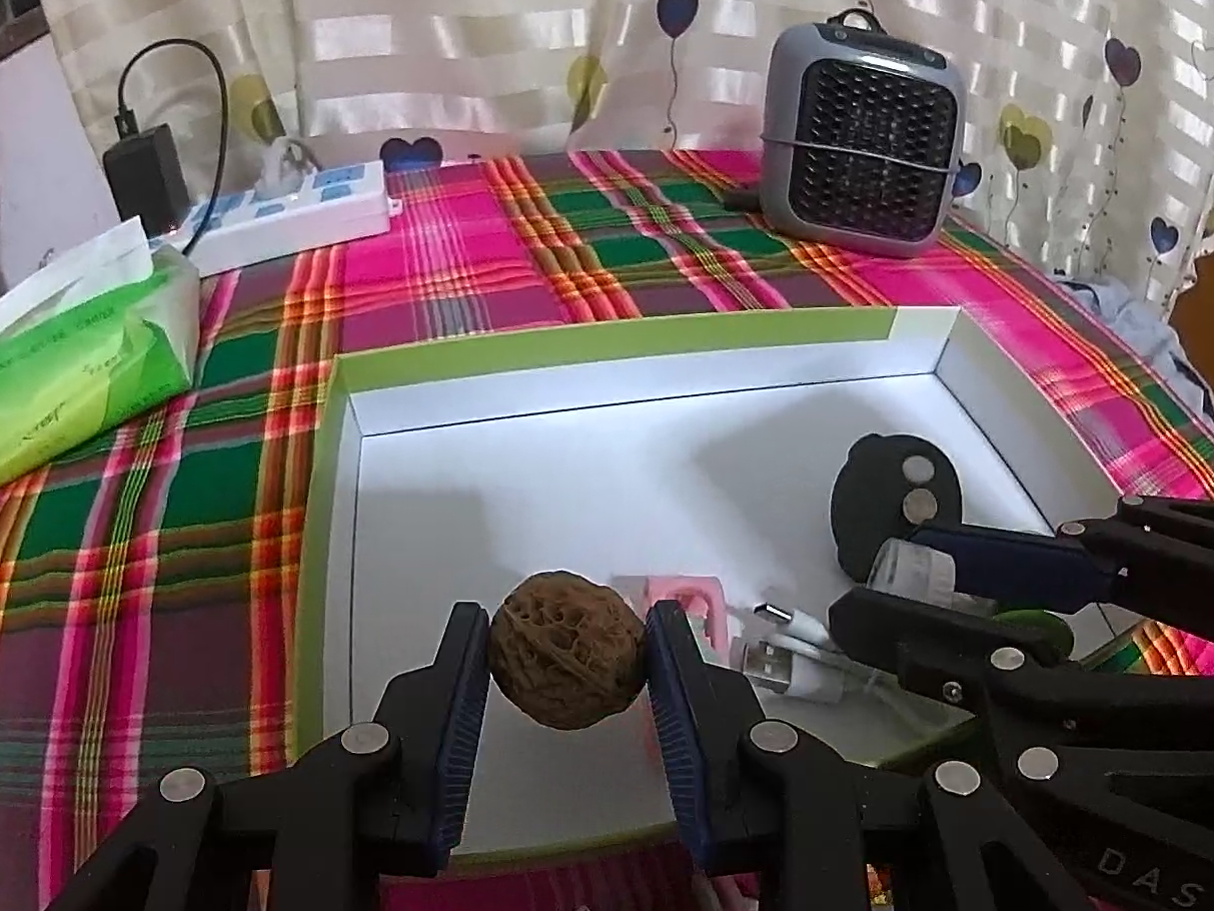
The camera sees the green tissue pack at a depth of 19.9 centimeters.
The width across the brown wrinkled walnut works out to 3.0 centimeters.
